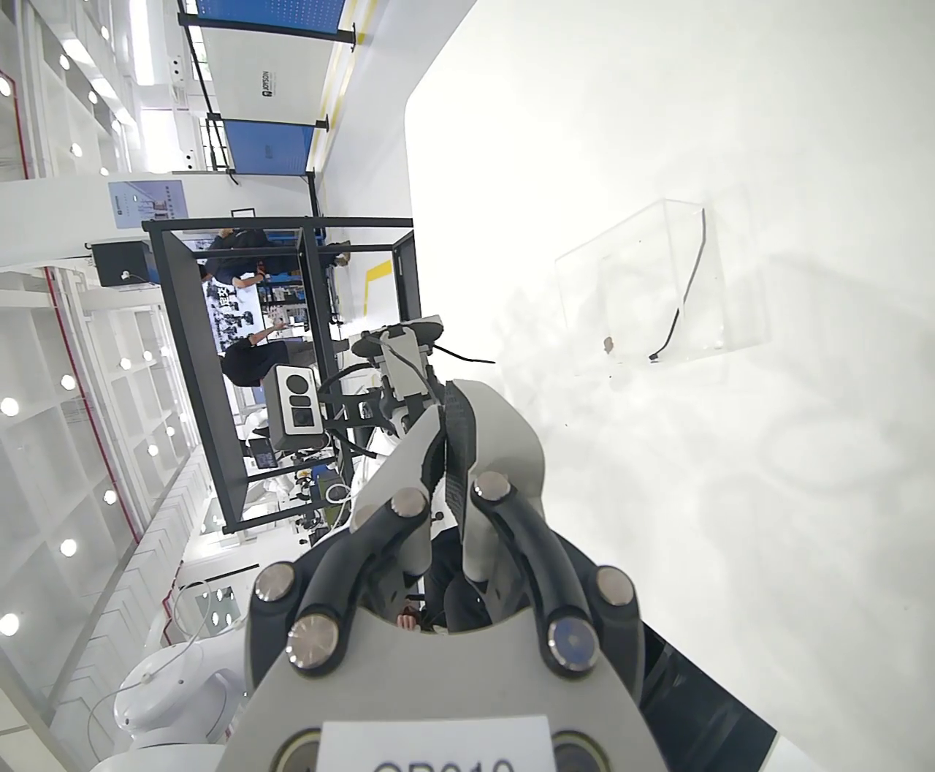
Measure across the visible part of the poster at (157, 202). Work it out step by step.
Actual span ≈ 66.3 cm
Edges: (112, 206), (185, 201)
Apparent span = √((185 - 112)² + (206 - 201)²) = 73 px
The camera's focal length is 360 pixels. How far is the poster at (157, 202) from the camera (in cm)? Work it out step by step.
Depth = focal length · actual span / apparent span = 360 · 66.3 / 73 = 327.0 cm
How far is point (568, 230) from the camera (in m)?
0.31
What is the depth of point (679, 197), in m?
0.22
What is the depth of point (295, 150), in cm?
356.0
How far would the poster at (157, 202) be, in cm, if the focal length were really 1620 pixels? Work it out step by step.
Depth = focal length · actual span / apparent span = 1620 · 66.3 / 73 = 1471.3 cm
